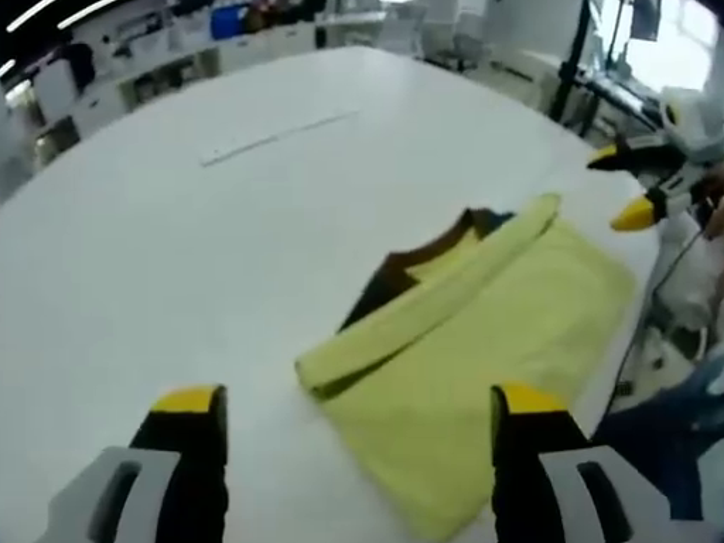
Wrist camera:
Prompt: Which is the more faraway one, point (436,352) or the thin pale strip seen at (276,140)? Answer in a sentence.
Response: The thin pale strip seen at (276,140) is more distant.

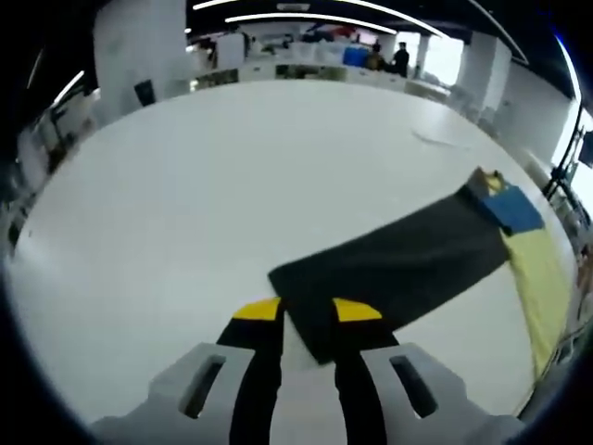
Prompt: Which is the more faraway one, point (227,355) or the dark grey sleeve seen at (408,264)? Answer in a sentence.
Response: The dark grey sleeve seen at (408,264) is more distant.

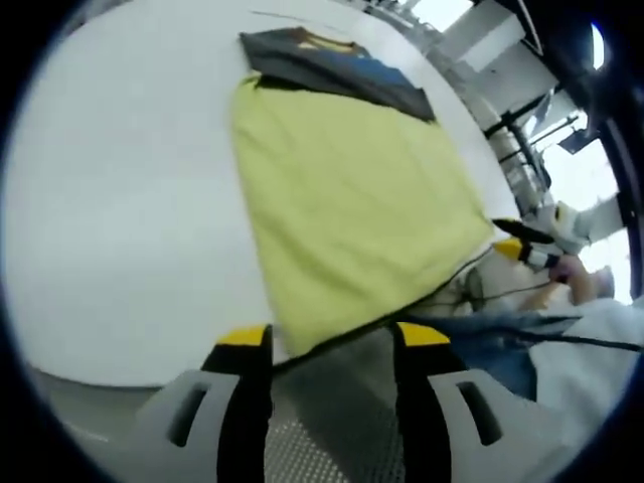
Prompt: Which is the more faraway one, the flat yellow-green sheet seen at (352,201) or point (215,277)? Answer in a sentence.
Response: The flat yellow-green sheet seen at (352,201) is more distant.

